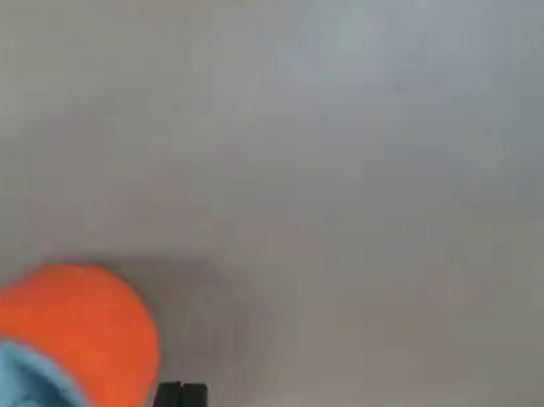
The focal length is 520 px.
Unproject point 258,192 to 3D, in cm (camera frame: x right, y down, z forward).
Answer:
(-1.4, -1.0, 50.8)

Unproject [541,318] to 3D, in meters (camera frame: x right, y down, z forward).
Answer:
(0.269, 0.116, 0.546)

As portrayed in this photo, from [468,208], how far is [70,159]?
1.289 ft

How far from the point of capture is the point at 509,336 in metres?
0.544

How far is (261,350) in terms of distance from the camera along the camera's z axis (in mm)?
522

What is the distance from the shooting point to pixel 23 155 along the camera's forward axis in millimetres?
487

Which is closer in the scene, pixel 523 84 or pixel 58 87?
pixel 58 87

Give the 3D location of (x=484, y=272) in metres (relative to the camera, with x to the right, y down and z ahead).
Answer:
(0.208, 0.069, 0.534)

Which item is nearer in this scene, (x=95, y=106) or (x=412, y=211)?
(x=95, y=106)

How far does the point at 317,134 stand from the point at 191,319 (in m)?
0.221

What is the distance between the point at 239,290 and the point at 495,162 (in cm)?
27.7

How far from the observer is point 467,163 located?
523mm

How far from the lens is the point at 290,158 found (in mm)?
508

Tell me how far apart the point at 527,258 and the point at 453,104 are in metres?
0.169

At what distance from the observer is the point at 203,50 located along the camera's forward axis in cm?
49.2

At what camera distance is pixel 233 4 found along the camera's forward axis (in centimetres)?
49.1

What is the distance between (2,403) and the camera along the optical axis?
0.300 m

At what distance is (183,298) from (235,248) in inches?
2.85

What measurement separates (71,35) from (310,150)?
0.835 feet

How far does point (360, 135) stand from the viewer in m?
0.512

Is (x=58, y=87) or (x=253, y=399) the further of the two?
(x=253, y=399)
